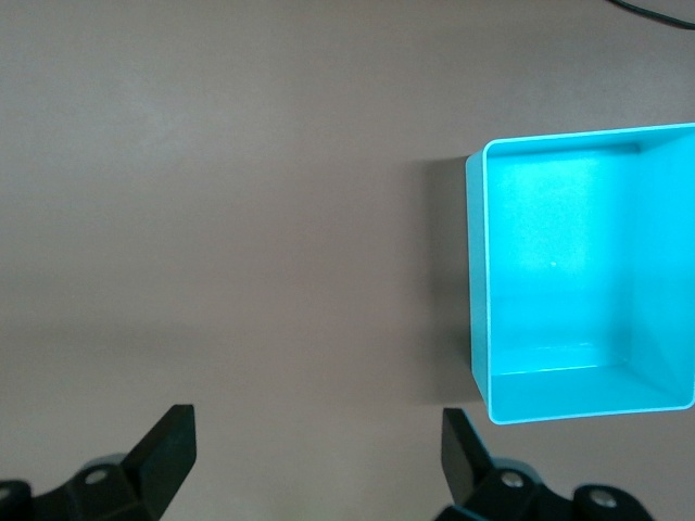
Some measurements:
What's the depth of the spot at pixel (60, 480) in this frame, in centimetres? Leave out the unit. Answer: 60.6
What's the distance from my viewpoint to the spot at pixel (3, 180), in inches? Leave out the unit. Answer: 20.9
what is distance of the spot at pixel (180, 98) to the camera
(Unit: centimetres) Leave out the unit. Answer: 51.5
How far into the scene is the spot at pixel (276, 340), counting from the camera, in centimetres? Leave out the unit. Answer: 57.1
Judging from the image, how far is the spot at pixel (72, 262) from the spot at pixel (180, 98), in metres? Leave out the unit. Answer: 0.259
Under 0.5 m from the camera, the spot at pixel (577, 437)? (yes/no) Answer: No
